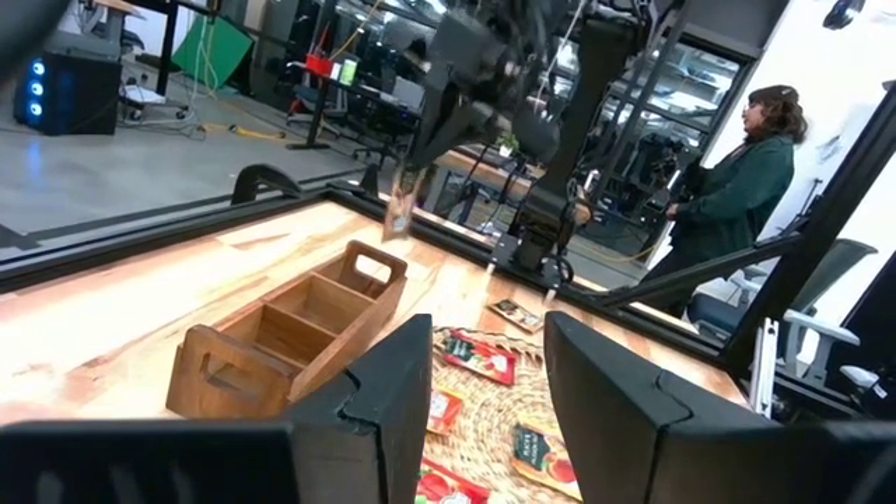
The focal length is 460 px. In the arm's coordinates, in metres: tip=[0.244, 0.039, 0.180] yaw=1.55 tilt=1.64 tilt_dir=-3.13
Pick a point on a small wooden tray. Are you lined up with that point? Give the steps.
Small wooden tray: at (254, 361)
Spot straight below the gripper: below the image
Gap right in the image: about -0.087 m
Gap up in the image: about 0.135 m
Image right, in the arm's axes = (cos(yaw), sin(yaw)) = (cos(1.55), sin(1.55)) = (0.021, 1.000)
Image up, in the arm's axes = (-sin(yaw), cos(yaw)) = (-1.000, 0.021)
Move = gap right * image right + gap up * image up = -0.087 * (0.021, 1.000) + 0.135 * (-1.000, 0.021) = (-0.137, -0.084) m
Goal = tip + move = (0.244, 0.039) + (-0.137, -0.084) = (0.107, -0.045) m
Distance to move = sqrt((-0.137)^2 + (-0.084)^2) = 0.161 m
Lined up (within 0.02 m)? 0.161 >= 0.02, so no
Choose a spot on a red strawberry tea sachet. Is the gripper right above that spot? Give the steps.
Red strawberry tea sachet: at (471, 354)
Spot straight below the gripper: below the image
Gap right in the image: about 0.072 m
Gap up in the image: about 0.328 m
Image right, in the arm's axes = (cos(yaw), sin(yaw)) = (cos(1.55), sin(1.55)) = (0.021, 1.000)
Image up, in the arm's axes = (-sin(yaw), cos(yaw)) = (-1.000, 0.021)
Move = gap right * image right + gap up * image up = 0.072 * (0.021, 1.000) + 0.328 * (-1.000, 0.021) = (-0.326, 0.079) m
Goal = tip + move = (0.244, 0.039) + (-0.326, 0.079) = (-0.082, 0.118) m
Distance to move = sqrt((-0.326)^2 + 0.079^2) = 0.335 m
Lined up (within 0.02 m)? 0.335 >= 0.02, so no
